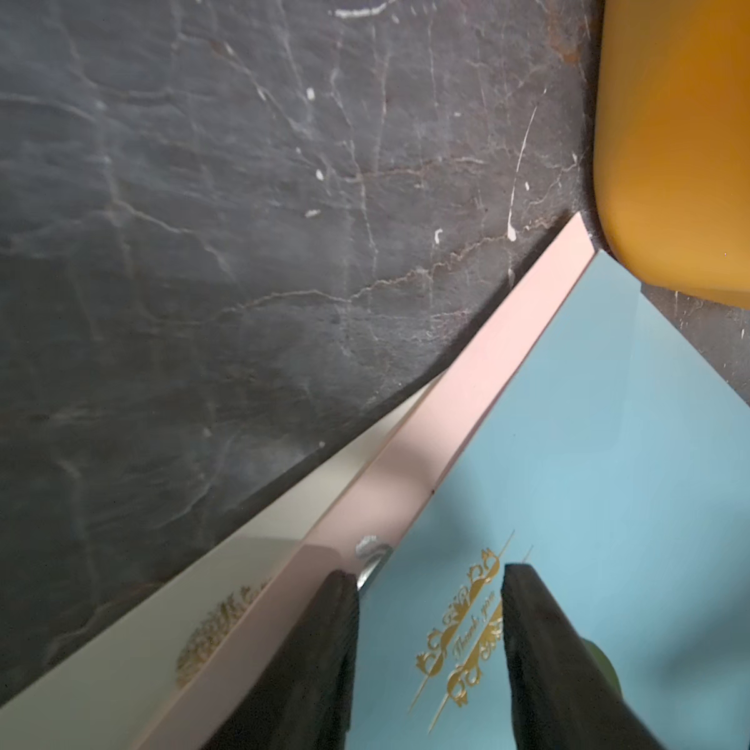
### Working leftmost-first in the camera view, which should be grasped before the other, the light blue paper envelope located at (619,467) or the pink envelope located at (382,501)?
The pink envelope.

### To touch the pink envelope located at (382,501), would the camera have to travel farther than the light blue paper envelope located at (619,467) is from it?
No.

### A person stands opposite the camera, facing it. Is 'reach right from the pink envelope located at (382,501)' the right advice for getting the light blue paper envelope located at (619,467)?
No.

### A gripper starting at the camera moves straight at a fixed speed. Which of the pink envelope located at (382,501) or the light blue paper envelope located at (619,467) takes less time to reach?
The pink envelope.

